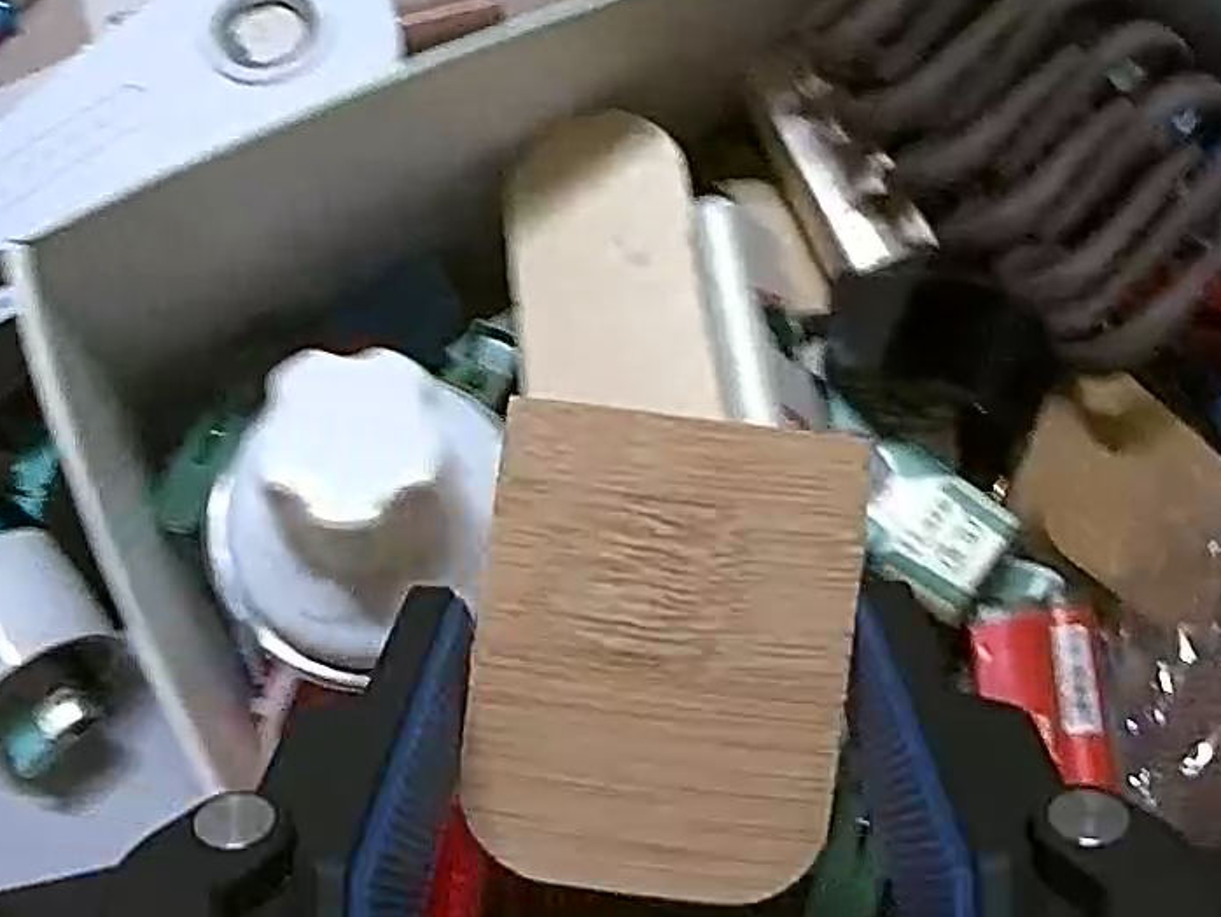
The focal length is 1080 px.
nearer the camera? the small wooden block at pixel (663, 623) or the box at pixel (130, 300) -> the small wooden block
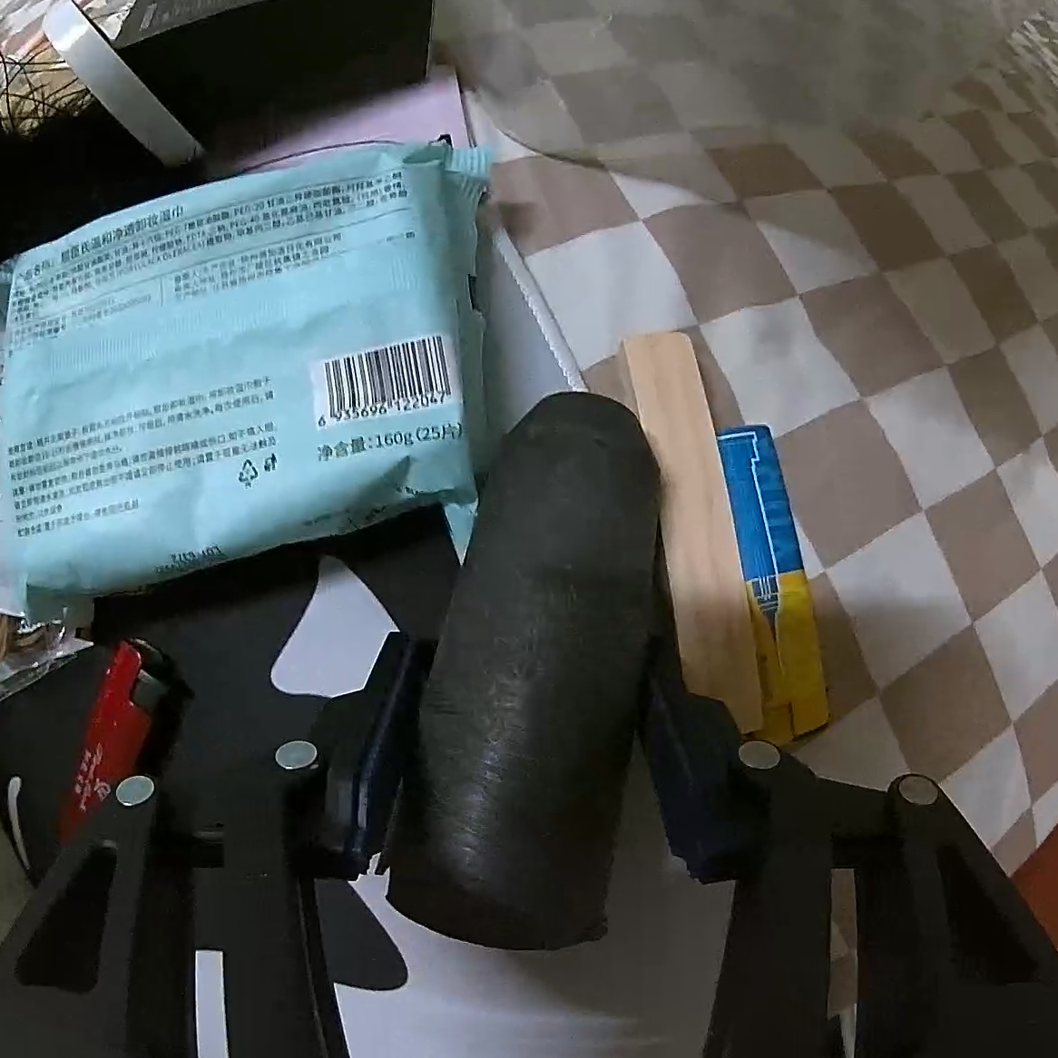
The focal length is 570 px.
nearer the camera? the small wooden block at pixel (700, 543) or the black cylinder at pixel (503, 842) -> the black cylinder
